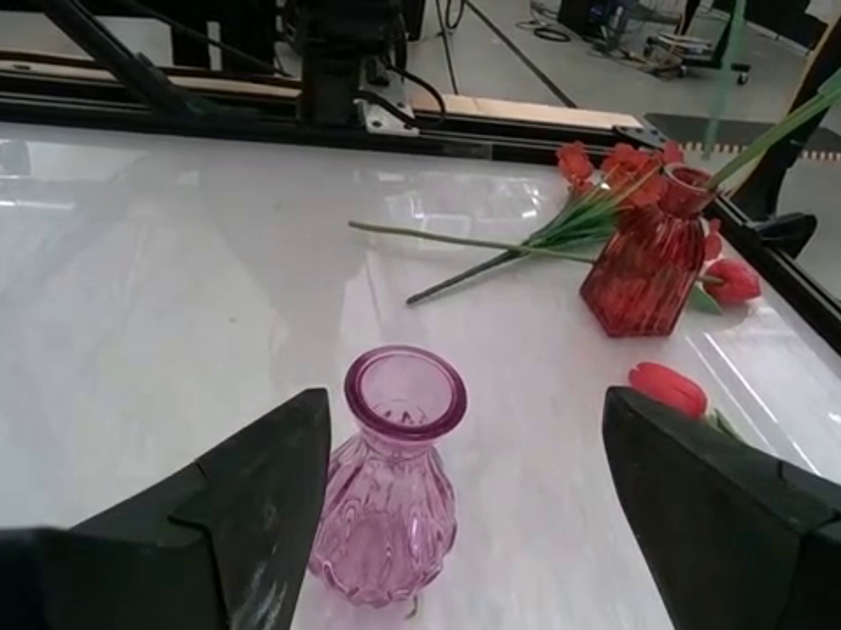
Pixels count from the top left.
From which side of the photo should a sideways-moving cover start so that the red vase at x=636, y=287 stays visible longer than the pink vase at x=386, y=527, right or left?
left
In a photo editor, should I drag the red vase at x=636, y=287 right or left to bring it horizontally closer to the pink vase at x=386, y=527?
left
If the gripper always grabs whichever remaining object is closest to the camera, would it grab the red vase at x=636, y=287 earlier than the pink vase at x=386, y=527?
no
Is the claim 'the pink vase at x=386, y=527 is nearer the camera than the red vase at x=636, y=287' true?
yes
